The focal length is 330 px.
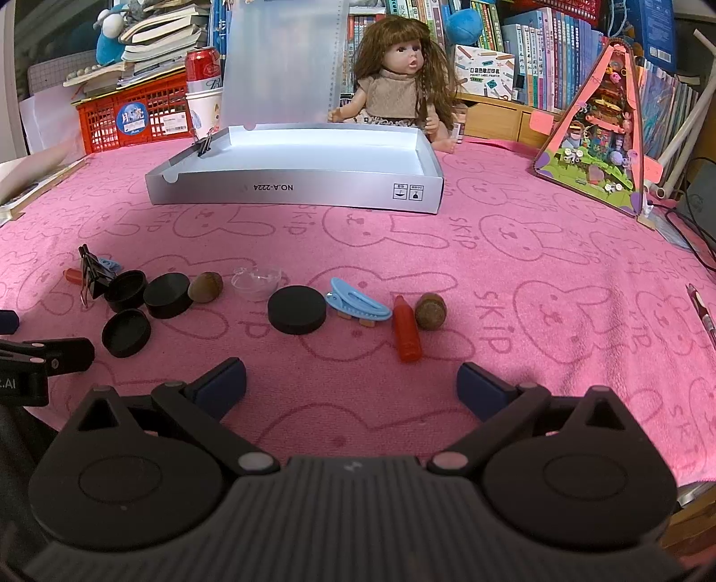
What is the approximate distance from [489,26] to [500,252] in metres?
0.547

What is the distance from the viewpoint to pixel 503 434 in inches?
2.52

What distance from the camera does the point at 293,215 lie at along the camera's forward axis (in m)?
0.277

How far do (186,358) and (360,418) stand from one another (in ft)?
0.312

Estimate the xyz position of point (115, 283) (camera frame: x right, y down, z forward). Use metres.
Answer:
(-0.163, -0.002, 0.185)

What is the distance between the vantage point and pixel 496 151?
0.513 metres

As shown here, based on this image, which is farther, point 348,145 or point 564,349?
point 348,145

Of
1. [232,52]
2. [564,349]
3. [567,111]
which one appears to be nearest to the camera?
[564,349]

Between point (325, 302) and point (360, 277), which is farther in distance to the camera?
point (360, 277)

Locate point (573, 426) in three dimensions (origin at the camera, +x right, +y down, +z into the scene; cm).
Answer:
(5.2, 3.3, 6.1)

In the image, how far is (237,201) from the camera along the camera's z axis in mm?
293

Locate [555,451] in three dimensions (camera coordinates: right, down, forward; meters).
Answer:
(0.041, 0.034, 0.053)

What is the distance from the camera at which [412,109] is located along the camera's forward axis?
47.4 centimetres

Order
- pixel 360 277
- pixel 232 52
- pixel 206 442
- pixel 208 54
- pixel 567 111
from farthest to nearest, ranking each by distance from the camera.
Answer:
pixel 232 52 > pixel 208 54 > pixel 567 111 > pixel 360 277 > pixel 206 442

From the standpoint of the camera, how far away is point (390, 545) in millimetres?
37

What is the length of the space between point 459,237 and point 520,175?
0.801 ft

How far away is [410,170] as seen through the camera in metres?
0.379

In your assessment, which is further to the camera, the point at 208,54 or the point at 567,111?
the point at 208,54

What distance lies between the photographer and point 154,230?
26.1cm

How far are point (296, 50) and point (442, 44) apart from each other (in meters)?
0.275

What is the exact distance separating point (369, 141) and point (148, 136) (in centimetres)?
49.9

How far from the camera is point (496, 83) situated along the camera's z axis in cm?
49.3

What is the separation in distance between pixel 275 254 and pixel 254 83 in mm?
442
